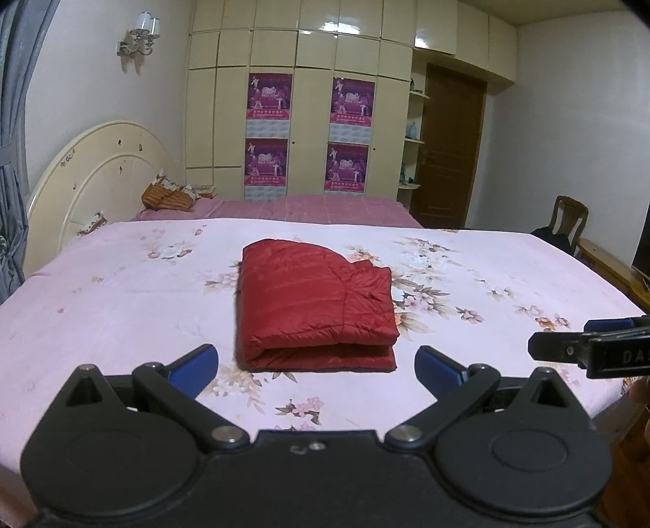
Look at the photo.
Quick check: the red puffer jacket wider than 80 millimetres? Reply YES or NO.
YES.

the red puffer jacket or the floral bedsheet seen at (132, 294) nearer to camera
The red puffer jacket.

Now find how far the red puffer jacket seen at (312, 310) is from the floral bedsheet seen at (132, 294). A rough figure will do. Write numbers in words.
Three hundred twenty millimetres.

